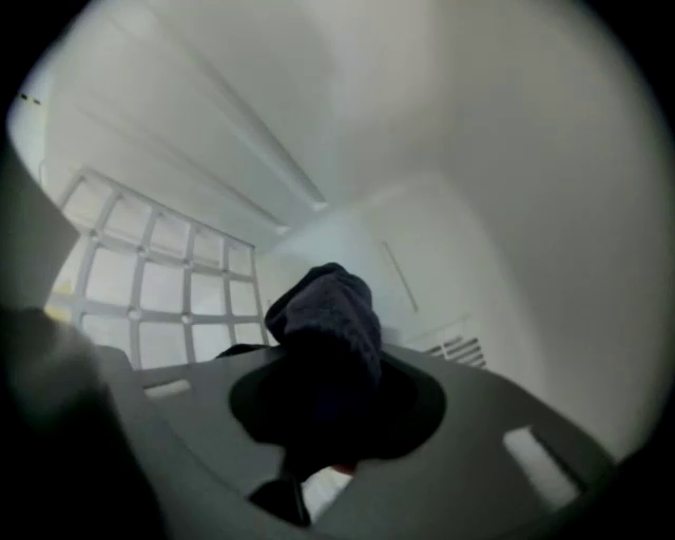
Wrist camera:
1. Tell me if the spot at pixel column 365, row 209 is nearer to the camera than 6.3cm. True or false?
false
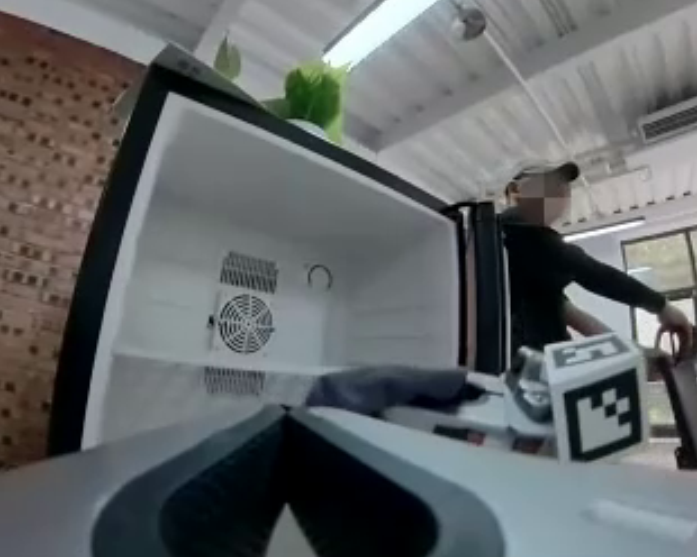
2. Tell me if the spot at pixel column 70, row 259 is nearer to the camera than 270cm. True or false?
true
